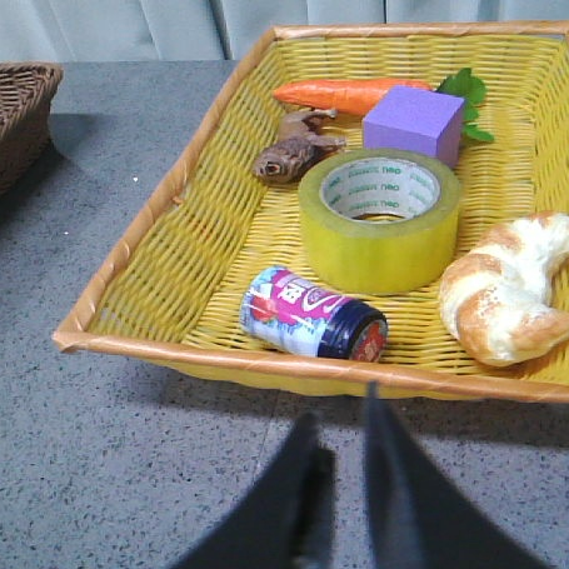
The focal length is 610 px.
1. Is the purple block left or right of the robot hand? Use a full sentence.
The side of the gripper that the purple block is on is the right.
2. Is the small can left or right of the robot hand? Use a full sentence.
The side of the gripper that the small can is on is the left.
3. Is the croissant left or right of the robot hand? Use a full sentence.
The side of the gripper that the croissant is on is the right.
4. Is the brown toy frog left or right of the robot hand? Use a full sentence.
The side of the gripper that the brown toy frog is on is the left.
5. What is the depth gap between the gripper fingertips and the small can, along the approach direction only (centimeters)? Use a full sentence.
The remaining forward travel before the fingers are even with the small can is 21.7 cm.
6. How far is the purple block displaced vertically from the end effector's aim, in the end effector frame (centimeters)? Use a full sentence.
Aligning the fingers with the purple block, as seen in the wrist camera, takes a vertical move of 2.5 cm up.
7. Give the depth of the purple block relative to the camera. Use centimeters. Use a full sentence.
The purple block is at a depth of 45.4 cm.
